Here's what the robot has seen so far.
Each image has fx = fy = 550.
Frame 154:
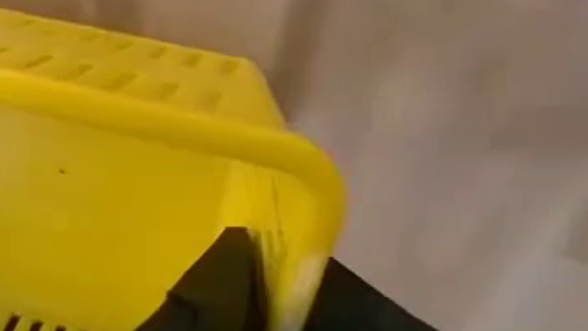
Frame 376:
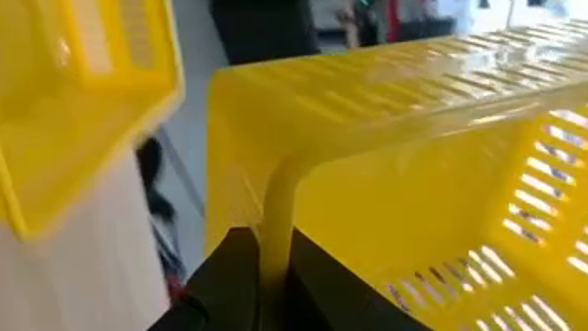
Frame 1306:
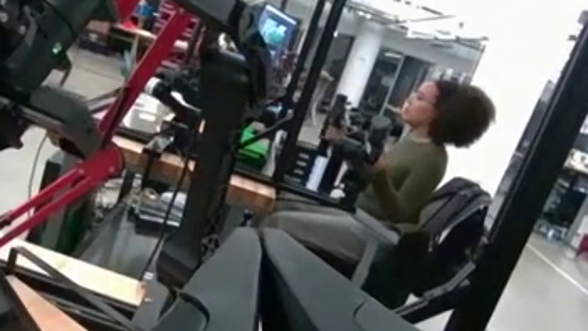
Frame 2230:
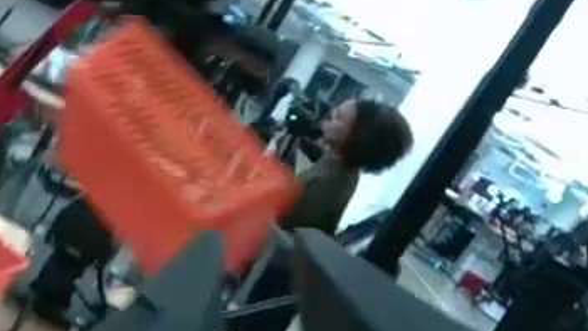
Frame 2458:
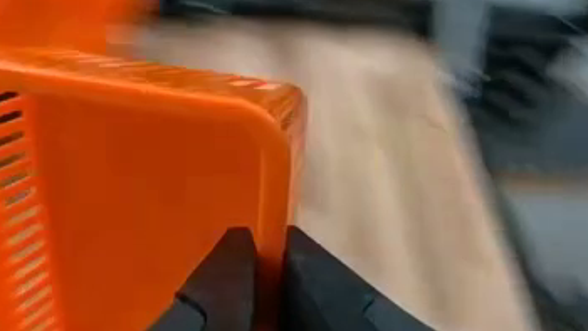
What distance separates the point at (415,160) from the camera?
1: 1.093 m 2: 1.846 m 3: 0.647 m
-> 3
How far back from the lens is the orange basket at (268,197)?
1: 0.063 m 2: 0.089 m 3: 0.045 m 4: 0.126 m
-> 2
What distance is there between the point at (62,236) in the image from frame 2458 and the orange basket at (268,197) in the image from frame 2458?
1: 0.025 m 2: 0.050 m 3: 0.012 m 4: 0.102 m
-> 4
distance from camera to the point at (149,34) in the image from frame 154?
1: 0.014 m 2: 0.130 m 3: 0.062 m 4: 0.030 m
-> 2
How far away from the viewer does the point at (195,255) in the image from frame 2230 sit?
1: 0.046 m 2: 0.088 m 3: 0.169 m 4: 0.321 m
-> 2
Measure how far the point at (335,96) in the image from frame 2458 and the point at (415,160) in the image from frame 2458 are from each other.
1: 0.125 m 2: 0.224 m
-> 1
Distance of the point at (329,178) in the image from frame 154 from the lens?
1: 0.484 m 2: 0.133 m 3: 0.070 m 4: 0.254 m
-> 3
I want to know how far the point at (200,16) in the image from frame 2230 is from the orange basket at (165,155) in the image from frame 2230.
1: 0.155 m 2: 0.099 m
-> 1
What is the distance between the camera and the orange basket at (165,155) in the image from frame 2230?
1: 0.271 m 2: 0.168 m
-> 1
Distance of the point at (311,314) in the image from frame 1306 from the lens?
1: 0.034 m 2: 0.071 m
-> 2
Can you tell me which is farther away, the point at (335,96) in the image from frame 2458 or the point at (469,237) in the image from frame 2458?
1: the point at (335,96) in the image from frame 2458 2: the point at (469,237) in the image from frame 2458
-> 1
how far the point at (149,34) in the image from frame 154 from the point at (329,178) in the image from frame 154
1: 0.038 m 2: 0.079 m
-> 2
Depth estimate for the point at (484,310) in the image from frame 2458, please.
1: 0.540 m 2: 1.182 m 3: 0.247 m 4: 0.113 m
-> 1
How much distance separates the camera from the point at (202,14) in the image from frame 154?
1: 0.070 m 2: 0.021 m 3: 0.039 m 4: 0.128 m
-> 4
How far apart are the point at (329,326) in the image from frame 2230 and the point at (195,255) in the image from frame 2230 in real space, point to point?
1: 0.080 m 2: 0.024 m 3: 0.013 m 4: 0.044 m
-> 2
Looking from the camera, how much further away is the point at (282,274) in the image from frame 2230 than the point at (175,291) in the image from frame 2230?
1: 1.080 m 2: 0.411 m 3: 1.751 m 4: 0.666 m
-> 3
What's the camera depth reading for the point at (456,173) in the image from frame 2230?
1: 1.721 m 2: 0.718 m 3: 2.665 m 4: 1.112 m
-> 2
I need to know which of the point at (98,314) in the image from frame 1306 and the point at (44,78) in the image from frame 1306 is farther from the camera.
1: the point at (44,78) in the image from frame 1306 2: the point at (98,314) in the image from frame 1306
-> 2
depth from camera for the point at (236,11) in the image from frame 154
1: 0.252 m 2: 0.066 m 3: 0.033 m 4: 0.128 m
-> 4
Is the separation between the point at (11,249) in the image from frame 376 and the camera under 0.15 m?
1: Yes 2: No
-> 2
